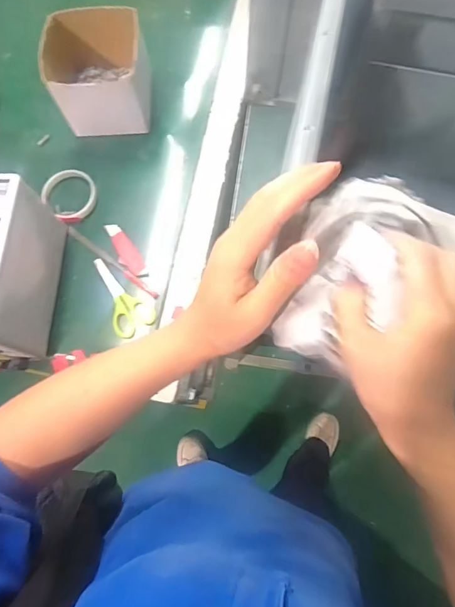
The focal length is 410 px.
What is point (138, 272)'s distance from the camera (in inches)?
23.77

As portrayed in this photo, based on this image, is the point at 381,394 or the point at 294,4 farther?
the point at 294,4

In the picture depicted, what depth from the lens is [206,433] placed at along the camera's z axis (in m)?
1.238

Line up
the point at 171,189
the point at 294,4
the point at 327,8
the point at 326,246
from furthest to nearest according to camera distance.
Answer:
the point at 171,189 → the point at 294,4 → the point at 327,8 → the point at 326,246

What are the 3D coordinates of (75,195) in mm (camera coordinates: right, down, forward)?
(-246, -176, 646)

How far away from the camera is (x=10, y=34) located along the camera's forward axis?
72.5 centimetres

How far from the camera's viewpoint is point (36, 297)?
1.830ft

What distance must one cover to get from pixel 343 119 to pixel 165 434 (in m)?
0.999

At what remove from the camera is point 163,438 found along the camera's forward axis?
3.997 ft

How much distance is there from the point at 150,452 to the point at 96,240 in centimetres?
78.1

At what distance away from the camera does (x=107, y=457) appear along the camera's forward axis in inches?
45.12

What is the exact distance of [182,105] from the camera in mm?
684

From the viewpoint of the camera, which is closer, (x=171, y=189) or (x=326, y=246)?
(x=326, y=246)

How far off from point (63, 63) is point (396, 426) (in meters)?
0.645

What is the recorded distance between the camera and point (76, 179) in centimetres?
64.5

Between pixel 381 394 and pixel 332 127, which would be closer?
pixel 381 394

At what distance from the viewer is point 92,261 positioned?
2.012ft

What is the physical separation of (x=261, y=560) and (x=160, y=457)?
99.5 centimetres

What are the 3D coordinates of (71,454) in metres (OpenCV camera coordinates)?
(-0.107, 0.102, 0.281)

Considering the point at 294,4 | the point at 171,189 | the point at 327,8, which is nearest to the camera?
the point at 327,8

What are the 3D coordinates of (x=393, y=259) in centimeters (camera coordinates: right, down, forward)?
(8.8, -2.5, 22.2)

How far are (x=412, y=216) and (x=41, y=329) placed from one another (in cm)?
49.5

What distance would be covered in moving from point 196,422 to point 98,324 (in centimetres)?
73.6
